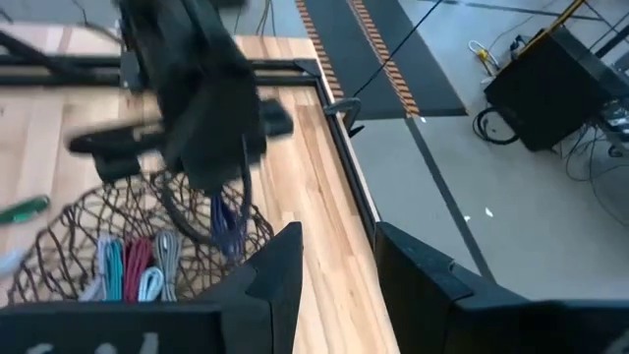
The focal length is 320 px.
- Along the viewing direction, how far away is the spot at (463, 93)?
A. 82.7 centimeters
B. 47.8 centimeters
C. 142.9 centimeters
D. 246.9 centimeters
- D.
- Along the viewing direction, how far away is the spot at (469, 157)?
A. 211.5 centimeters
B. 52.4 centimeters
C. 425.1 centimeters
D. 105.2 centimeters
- A.
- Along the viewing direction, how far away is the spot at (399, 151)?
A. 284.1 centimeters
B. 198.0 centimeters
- B.
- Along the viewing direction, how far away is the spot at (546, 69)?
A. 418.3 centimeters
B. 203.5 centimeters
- B.
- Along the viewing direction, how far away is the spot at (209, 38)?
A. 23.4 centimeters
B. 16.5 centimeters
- B.
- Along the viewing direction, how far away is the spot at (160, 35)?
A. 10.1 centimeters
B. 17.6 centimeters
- B.
